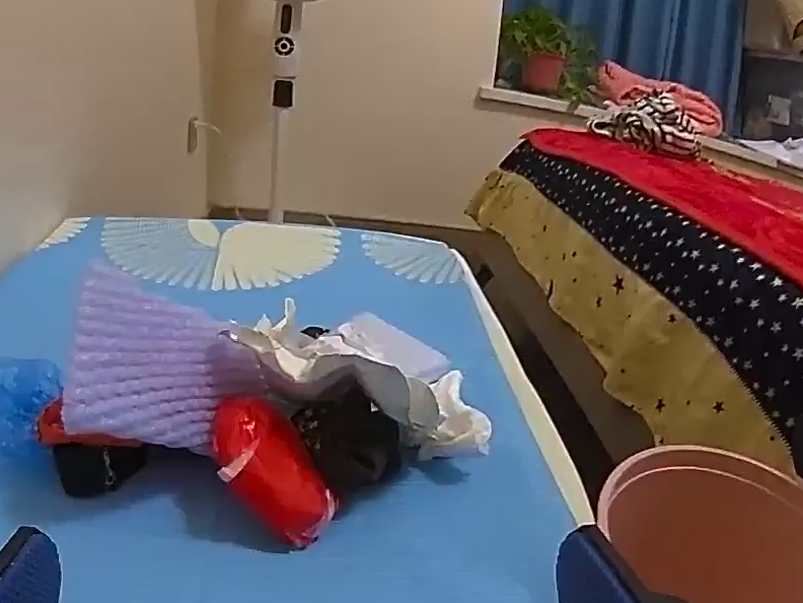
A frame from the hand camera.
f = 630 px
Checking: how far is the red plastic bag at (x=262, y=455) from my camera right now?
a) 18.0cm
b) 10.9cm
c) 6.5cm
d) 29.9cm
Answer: d
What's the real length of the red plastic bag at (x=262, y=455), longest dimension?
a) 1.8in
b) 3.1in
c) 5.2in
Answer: b
